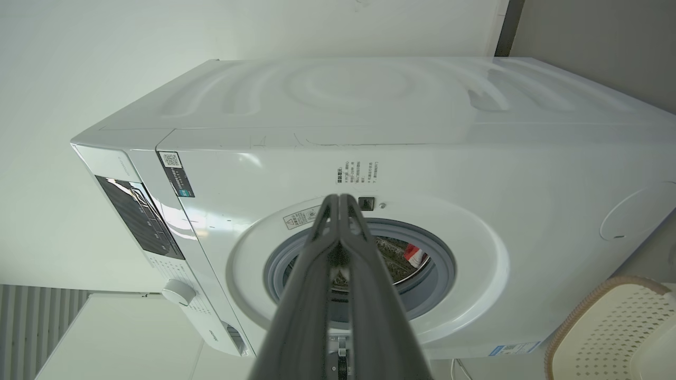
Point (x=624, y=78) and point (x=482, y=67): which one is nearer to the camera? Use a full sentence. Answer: In this photo, of point (x=624, y=78) and point (x=482, y=67), the one closer to the camera is point (x=624, y=78).
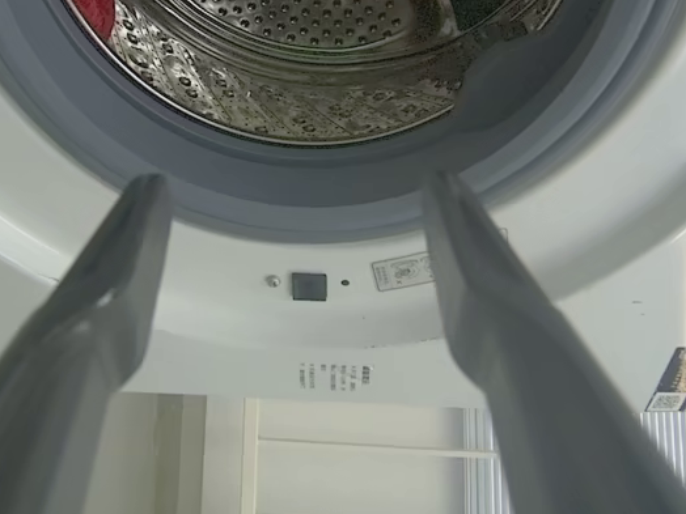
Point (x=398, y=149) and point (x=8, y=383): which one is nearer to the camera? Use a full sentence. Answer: In this photo, of point (x=398, y=149) and point (x=8, y=383), the one closer to the camera is point (x=8, y=383).
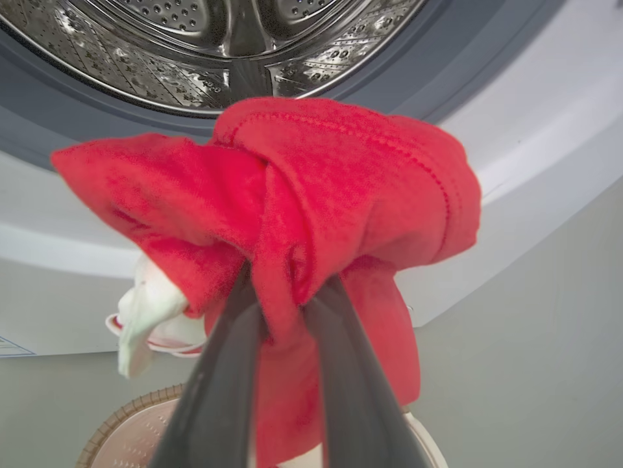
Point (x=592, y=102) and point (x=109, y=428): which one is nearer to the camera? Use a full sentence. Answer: In this photo, of point (x=592, y=102) and point (x=109, y=428), the one closer to the camera is point (x=592, y=102).
